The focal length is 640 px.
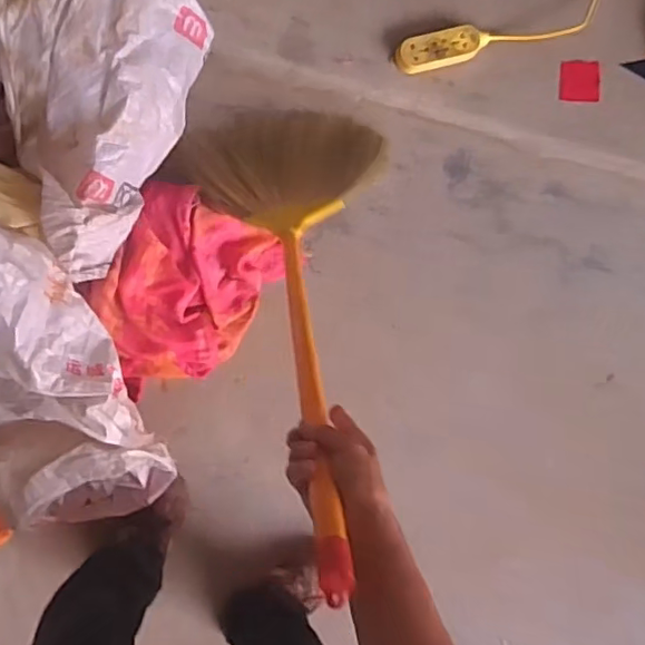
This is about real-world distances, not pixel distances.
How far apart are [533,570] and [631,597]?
17.1cm

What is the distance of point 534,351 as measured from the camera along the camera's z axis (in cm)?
130.3

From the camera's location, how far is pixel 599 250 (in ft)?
4.160

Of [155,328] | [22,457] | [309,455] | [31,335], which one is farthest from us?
[155,328]

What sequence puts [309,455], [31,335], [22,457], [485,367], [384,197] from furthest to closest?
1. [485,367]
2. [384,197]
3. [22,457]
4. [31,335]
5. [309,455]

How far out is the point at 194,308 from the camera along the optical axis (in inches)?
42.44

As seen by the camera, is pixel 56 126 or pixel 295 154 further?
pixel 295 154

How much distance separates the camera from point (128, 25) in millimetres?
865

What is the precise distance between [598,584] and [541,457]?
23.9cm

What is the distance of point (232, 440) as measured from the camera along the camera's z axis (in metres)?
1.137

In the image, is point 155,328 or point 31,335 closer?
point 31,335

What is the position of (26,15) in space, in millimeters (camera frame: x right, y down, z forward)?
(-414, -431, 827)

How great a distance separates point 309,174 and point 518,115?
1.416 feet

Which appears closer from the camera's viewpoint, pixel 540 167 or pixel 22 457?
pixel 22 457

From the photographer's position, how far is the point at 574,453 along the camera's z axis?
1.296 m

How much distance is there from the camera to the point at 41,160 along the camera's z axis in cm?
94.9

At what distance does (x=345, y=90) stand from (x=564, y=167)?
1.480 feet

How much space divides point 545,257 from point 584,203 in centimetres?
12.9

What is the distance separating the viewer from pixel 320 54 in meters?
1.114

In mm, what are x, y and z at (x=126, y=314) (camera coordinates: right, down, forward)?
(-321, -18, 1032)

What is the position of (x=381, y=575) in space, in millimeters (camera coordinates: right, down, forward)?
(42, 182, 499)

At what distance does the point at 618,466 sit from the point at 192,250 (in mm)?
893

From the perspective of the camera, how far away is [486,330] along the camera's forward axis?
1.302m
